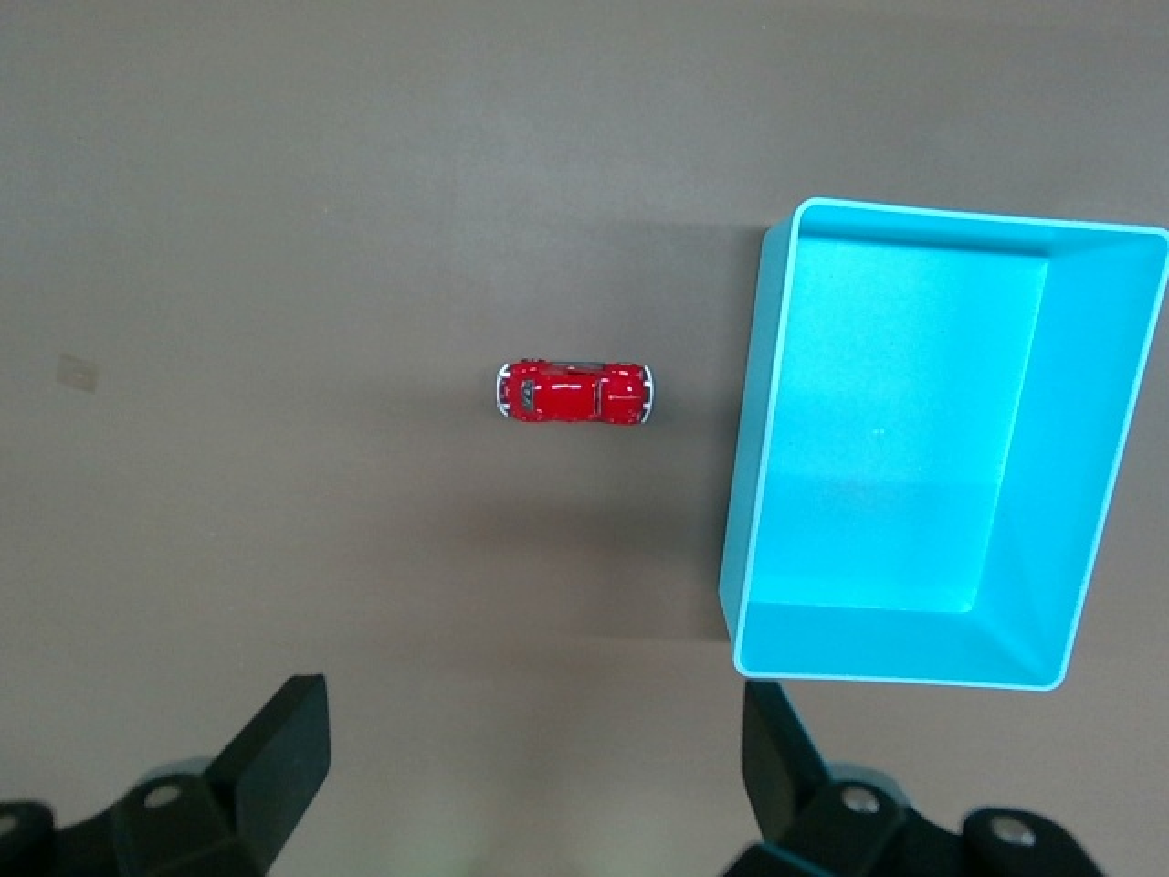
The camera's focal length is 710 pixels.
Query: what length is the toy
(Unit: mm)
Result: 113 mm.
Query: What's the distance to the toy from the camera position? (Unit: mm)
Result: 494 mm.
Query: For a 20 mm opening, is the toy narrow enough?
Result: No.
